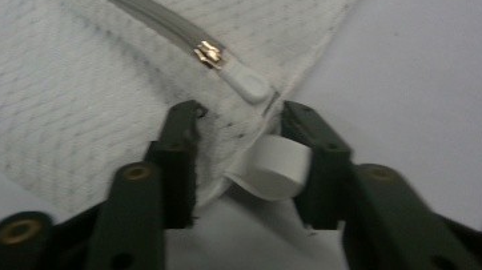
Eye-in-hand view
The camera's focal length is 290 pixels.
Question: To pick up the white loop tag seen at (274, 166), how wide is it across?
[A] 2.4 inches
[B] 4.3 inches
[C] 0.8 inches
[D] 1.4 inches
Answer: C

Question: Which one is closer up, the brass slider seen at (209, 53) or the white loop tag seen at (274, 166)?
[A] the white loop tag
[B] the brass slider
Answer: A

